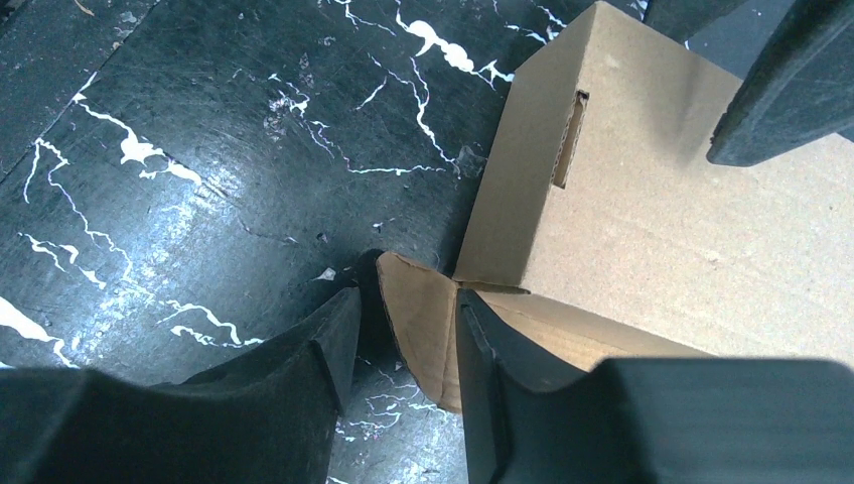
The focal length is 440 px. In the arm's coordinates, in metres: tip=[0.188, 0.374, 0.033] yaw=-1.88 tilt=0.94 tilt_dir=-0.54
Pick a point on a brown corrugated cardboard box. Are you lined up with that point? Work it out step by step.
Brown corrugated cardboard box: at (680, 246)
Where the gripper would land if it went straight down: (404, 298)
Offset right in the picture ≈ 0.079 m
Offset up in the picture ≈ 0.017 m
Picture right, in the arm's axes = (cos(yaw), sin(yaw)) = (cos(-1.88), sin(-1.88)) = (-0.304, -0.953)
Picture up, in the arm's axes = (-sin(yaw), cos(yaw)) = (0.953, -0.304)
Move = offset right · picture right + offset up · picture up = 0.079 · (-0.304, -0.953) + 0.017 · (0.953, -0.304) = (-0.008, -0.080) m
New position = tip + move = (0.188, 0.374) + (-0.008, -0.080) = (0.180, 0.294) m
Length of the move = √((-0.008)² + (-0.080)²) = 0.080 m
Lined up (within 0.02 m)? 0.080 ≥ 0.02, so no
